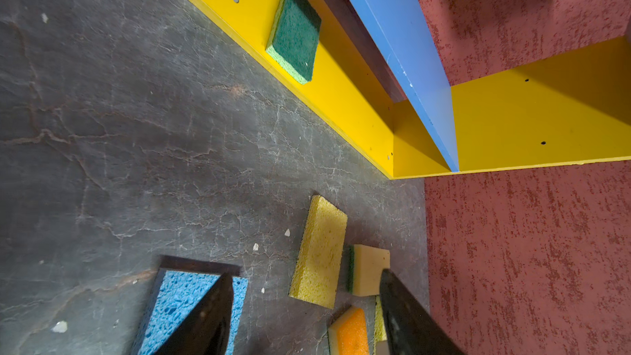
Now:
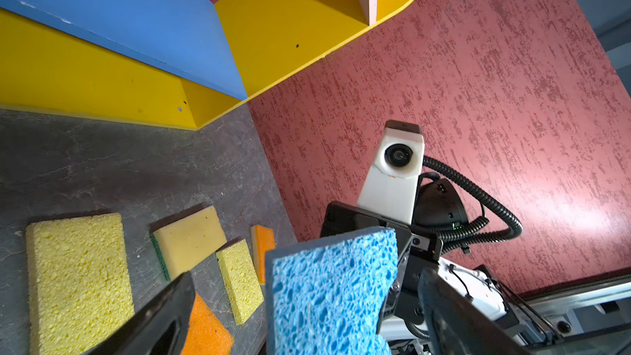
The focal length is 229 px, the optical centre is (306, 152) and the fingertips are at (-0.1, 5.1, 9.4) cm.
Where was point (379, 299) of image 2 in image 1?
out of view
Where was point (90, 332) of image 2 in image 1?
[317, 291]
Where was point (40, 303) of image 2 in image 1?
[309, 249]
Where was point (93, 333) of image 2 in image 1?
[318, 293]
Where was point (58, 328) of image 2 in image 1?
[309, 273]
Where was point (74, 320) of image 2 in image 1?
[315, 275]
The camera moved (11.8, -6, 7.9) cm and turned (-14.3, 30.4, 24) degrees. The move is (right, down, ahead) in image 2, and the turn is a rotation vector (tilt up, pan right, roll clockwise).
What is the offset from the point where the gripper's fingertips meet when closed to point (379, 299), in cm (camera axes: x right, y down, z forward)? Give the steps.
Same point in image 1: out of view, so can't triangulate
Depth ≈ 11.6 cm
Right of the camera ≈ 3.7 cm
Down from the camera ≈ 7.0 cm
From the fingertips = (right, down, depth) − fingertips = (3.7, 7.0, 11.6) − (-0.1, 5.1, 9.4) = (3.8, 1.9, 2.2) cm
Between the fingers? no
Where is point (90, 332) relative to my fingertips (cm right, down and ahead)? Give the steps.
Same point in image 1: (317, 291)
Lens distortion: small
With the camera's turn undone = (317, 291) rotated by (14.3, -30.4, -24) degrees = (240, 237)
Parallax in x = 240 − 90 = 150 px
Pixels from centre = 240 − 306 = -66 px
Depth = (focal length × move right − pixels from centre × move ahead) ÷ parallax = (229 × 11.8 − (-66) × 7.9) ÷ 150 = (2702.2 − (-521.4)) ÷ 150 = 3223.6 ÷ 150 = 21.5 cm
Right of the camera ≈ -20.4 cm
Down from the camera ≈ 15.8 cm
From the fingertips = (right, down, depth) − fingertips = (-20.4, 15.8, 21.5) − (-0.1, 5.1, 9.4) = (-20.3, 10.7, 12.1) cm
Between the fingers? no
